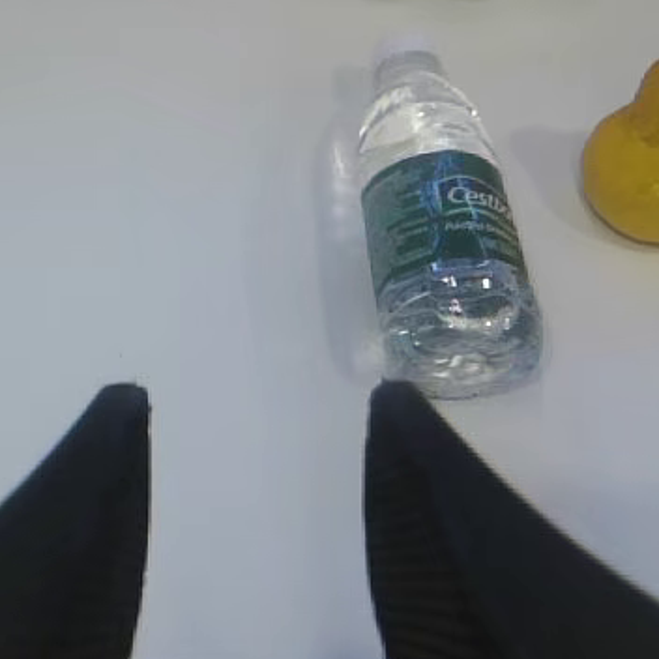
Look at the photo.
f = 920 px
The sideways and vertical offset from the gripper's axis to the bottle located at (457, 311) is 2.9 inches to the right and 3.2 inches down.
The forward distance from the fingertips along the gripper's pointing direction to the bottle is 7.6 inches.
